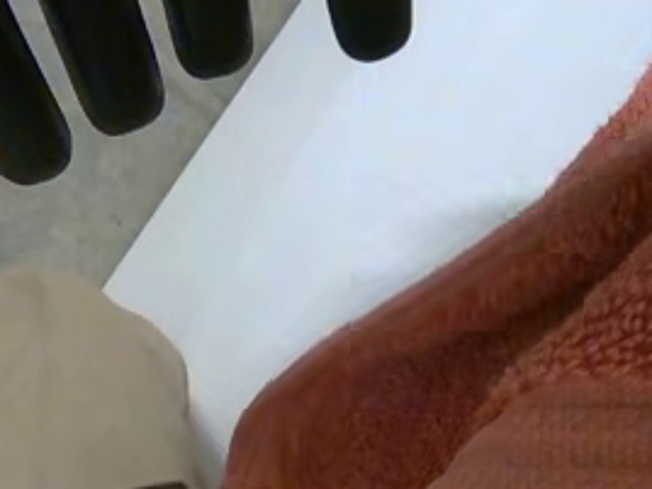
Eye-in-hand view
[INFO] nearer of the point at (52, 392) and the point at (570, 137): the point at (570, 137)
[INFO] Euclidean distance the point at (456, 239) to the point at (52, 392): 11.8 centimeters
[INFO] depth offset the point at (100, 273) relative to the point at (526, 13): 23.4 centimeters
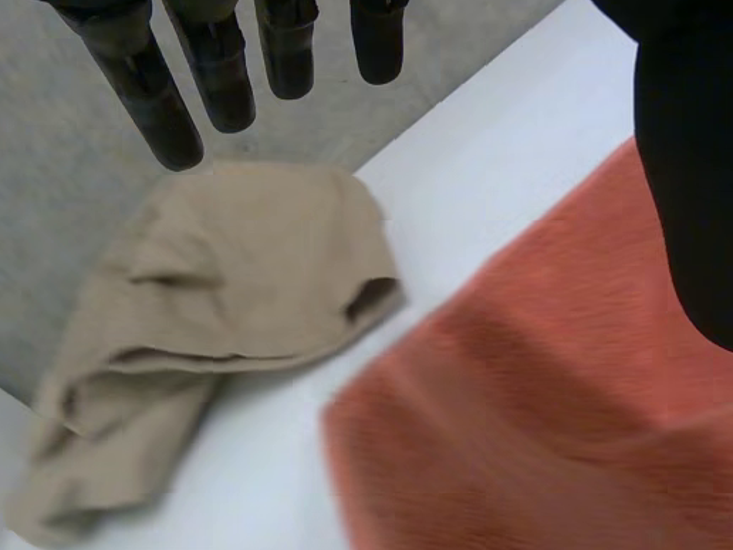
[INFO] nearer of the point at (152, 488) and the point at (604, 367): the point at (604, 367)
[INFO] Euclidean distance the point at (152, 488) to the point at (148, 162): 37.6 centimeters
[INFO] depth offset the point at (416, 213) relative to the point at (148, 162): -16.0 centimeters
